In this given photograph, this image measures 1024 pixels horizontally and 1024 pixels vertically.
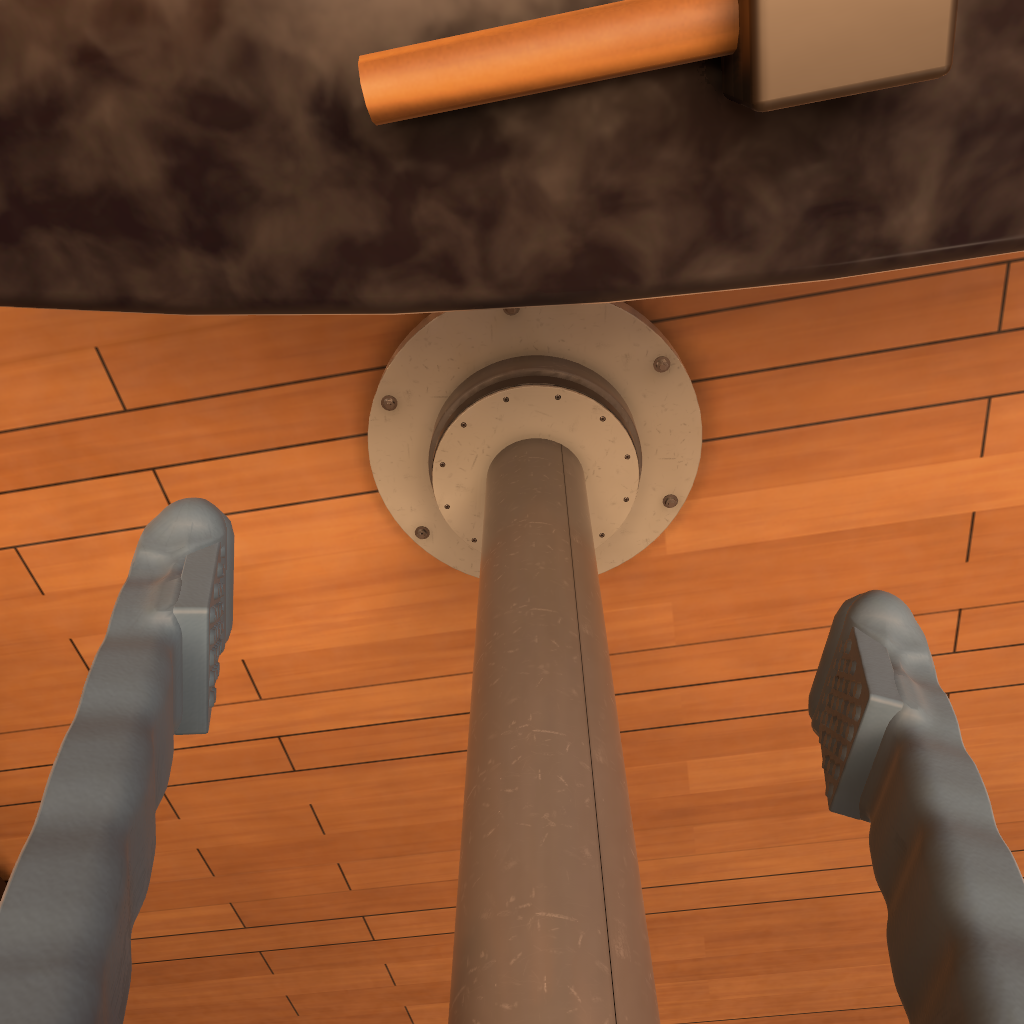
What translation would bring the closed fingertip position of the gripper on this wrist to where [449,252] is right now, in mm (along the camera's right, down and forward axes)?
(-37, -158, 253)

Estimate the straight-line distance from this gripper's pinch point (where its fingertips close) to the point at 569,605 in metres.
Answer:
0.70

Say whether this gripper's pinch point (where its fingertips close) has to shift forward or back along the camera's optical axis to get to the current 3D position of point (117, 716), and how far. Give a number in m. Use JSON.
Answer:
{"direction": "back", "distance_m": 0.067}

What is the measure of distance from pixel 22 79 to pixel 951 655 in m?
1.70

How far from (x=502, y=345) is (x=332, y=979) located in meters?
1.90

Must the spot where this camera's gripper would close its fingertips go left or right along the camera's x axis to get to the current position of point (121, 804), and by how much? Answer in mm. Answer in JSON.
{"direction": "left", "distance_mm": 50}

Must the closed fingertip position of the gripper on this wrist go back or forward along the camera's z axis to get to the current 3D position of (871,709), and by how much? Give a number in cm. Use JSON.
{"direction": "back", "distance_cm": 3.8}

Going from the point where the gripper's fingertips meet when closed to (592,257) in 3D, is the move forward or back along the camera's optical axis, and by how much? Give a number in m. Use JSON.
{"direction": "forward", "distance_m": 0.254}

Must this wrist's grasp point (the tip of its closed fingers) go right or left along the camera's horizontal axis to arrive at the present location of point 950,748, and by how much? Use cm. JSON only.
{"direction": "right", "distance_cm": 6.6}

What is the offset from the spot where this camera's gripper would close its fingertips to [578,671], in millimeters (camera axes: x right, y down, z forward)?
(60, 134, 613)

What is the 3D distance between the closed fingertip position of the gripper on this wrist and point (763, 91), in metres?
0.27

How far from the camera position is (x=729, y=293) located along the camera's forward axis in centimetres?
122.4

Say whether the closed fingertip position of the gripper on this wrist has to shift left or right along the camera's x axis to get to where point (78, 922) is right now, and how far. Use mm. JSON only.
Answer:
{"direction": "left", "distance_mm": 46}

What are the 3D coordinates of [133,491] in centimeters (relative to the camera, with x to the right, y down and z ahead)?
(-65.8, -3.6, 141.5)

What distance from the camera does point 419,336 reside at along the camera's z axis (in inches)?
47.85

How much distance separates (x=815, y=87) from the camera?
329 millimetres

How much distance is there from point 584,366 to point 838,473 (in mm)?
495

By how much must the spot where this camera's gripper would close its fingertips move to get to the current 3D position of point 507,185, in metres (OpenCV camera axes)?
(-0.006, -0.186, 0.235)

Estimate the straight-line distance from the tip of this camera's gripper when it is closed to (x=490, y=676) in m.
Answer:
0.64

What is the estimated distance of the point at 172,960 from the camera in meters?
2.19
